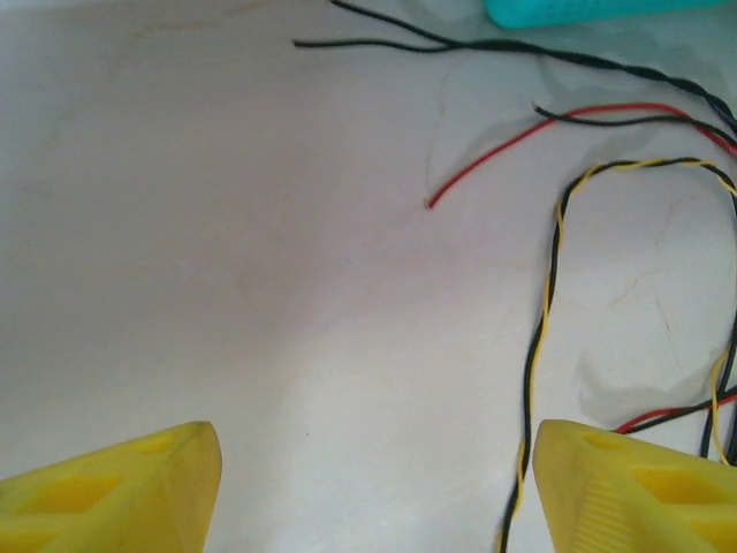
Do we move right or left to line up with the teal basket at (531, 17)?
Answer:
Right.
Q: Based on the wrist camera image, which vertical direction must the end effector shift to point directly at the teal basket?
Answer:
Up.
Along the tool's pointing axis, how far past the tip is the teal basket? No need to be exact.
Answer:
Approx. 221 millimeters.
